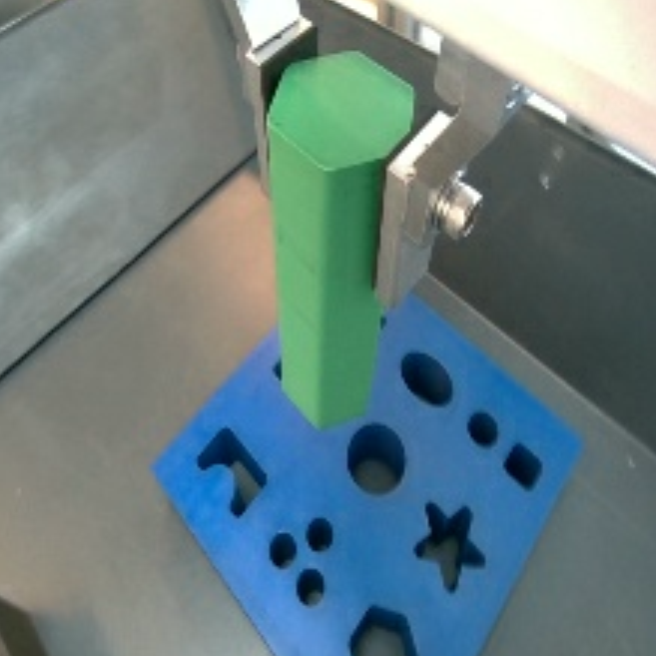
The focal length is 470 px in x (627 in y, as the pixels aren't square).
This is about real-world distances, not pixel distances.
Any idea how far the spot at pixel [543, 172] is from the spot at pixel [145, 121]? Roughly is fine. 42 cm
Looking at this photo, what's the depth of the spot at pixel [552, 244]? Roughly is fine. Around 39 cm.
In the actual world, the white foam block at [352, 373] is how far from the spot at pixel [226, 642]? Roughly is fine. The camera can't see the white foam block from here.
